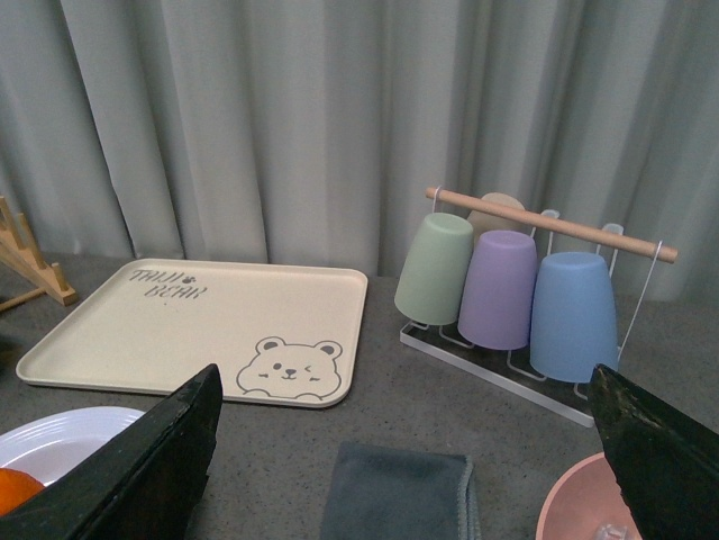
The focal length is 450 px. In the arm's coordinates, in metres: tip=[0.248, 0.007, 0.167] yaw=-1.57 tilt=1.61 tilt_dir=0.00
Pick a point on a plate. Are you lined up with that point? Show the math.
Plate: at (67, 432)
Where the gripper would land if lowered vertically: below the picture
Error right in the picture: about -0.280 m
Error up in the picture: about 0.214 m
Picture right, in the arm's axes = (cos(yaw), sin(yaw)) = (cos(-1.57), sin(-1.57)) = (0.001, -1.000)
Picture up, in the arm's axes = (-sin(yaw), cos(yaw)) = (1.000, 0.001)
Move = error right * picture right + error up * picture up = -0.280 * (0.001, -1.000) + 0.214 * (1.000, 0.001) = (0.214, 0.280) m
New position = tip + move = (0.248, 0.007) + (0.214, 0.280) = (0.462, 0.287) m
Distance to move = sqrt(0.214^2 + 0.280^2) = 0.352 m
Lined up (within 0.02 m)? 0.352 >= 0.02, so no
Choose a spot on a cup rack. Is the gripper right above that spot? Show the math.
Cup rack: at (494, 213)
Where the gripper would land if lowered vertically: below the picture
Error right in the picture: about 0.134 m
Error up in the picture: about 0.378 m
Picture right, in the arm's axes = (cos(yaw), sin(yaw)) = (cos(-1.57), sin(-1.57)) = (0.001, -1.000)
Picture up, in the arm's axes = (-sin(yaw), cos(yaw)) = (1.000, 0.001)
Move = error right * picture right + error up * picture up = 0.134 * (0.001, -1.000) + 0.378 * (1.000, 0.001) = (0.378, -0.134) m
New position = tip + move = (0.248, 0.007) + (0.378, -0.134) = (0.626, -0.127) m
Distance to move = sqrt(0.378^2 + (-0.134)^2) = 0.401 m
Lined up (within 0.02 m)? 0.401 >= 0.02, so no
